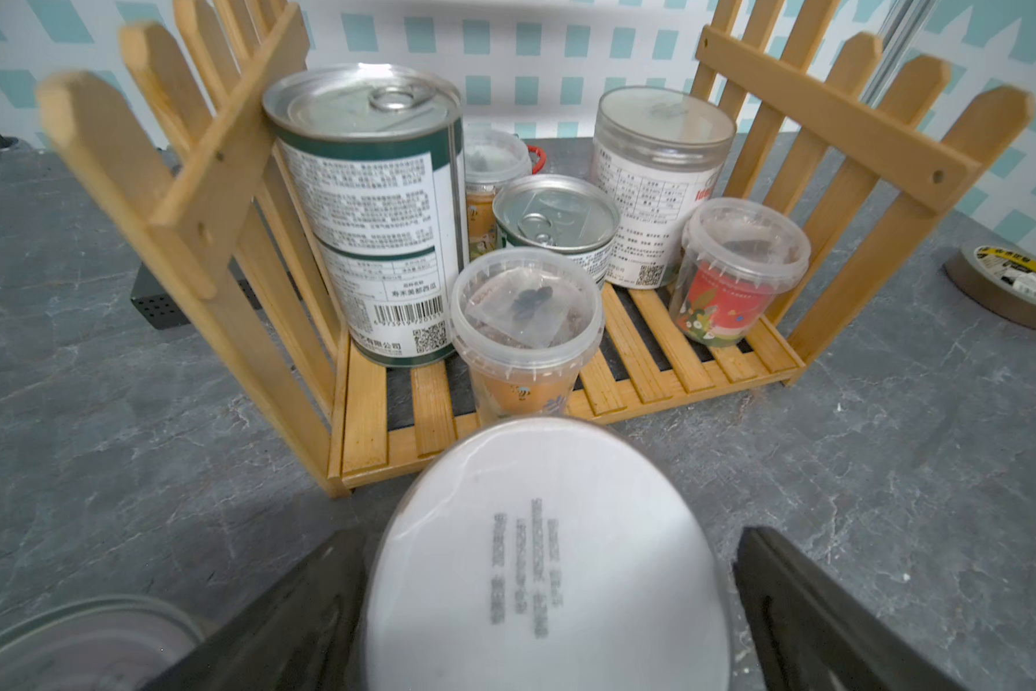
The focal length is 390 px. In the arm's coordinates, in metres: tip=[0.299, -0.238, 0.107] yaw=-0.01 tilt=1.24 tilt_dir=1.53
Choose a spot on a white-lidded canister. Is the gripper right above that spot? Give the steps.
White-lidded canister: pixel (539, 610)
Where the gripper would land: (546, 552)
Error right in the image ≈ -0.001 m
Error up in the image ≈ -0.011 m
Image right, in the arm's axes = (cos(yaw), sin(yaw)) = (cos(-0.01), sin(-0.01)) = (1.000, -0.010)
Image up, in the arm's axes = (-sin(yaw), cos(yaw)) = (0.010, 1.000)
Move = error right × image right + error up × image up = -0.001 × (1.000, -0.010) + (-0.011) × (0.010, 1.000) = (-0.001, -0.011) m
New position = tip + move = (0.299, -0.238) + (-0.001, -0.011) = (0.298, -0.249) m
Length of the move = √((-0.001)² + (-0.011)²) = 0.011 m
Lined up (within 0.02 m)? 0.011 < 0.02, so yes
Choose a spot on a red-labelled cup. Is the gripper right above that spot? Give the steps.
Red-labelled cup: pixel (742, 262)
Where the gripper would land: (546, 552)
Error right in the image ≈ 0.104 m
Error up in the image ≈ 0.134 m
Image right, in the arm's axes = (cos(yaw), sin(yaw)) = (cos(-0.01), sin(-0.01)) = (1.000, -0.010)
Image up, in the arm's axes = (-sin(yaw), cos(yaw)) = (0.010, 1.000)
Move = error right × image right + error up × image up = 0.104 × (1.000, -0.010) + 0.134 × (0.010, 1.000) = (0.105, 0.133) m
New position = tip + move = (0.299, -0.238) + (0.105, 0.133) = (0.404, -0.105) m
Length of the move = √(0.105² + 0.133²) = 0.169 m
Lined up (within 0.02 m)? 0.169 ≥ 0.02, so no
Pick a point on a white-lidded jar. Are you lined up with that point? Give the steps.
White-lidded jar: pixel (658, 178)
Where the gripper would land: (546, 552)
Error right in the image ≈ 0.064 m
Error up in the image ≈ 0.184 m
Image right, in the arm's axes = (cos(yaw), sin(yaw)) = (cos(-0.01), sin(-0.01)) = (1.000, -0.010)
Image up, in the arm's axes = (-sin(yaw), cos(yaw)) = (0.010, 1.000)
Move = error right × image right + error up × image up = 0.064 × (1.000, -0.010) + 0.184 × (0.010, 1.000) = (0.066, 0.183) m
New position = tip + move = (0.299, -0.238) + (0.066, 0.183) = (0.365, -0.055) m
Length of the move = √(0.066² + 0.183²) = 0.195 m
Lined up (within 0.02 m)? 0.195 ≥ 0.02, so no
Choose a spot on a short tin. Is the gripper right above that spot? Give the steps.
Short tin: pixel (556, 217)
Where the gripper would land: (546, 552)
Error right in the image ≈ 0.007 m
Error up in the image ≈ 0.172 m
Image right, in the arm's axes = (cos(yaw), sin(yaw)) = (cos(-0.01), sin(-0.01)) = (1.000, -0.010)
Image up, in the arm's axes = (-sin(yaw), cos(yaw)) = (0.010, 1.000)
Move = error right × image right + error up × image up = 0.007 × (1.000, -0.010) + 0.172 × (0.010, 1.000) = (0.009, 0.172) m
New position = tip + move = (0.299, -0.238) + (0.009, 0.172) = (0.308, -0.066) m
Length of the move = √(0.009² + 0.172²) = 0.172 m
Lined up (within 0.02 m)? 0.172 ≥ 0.02, so no
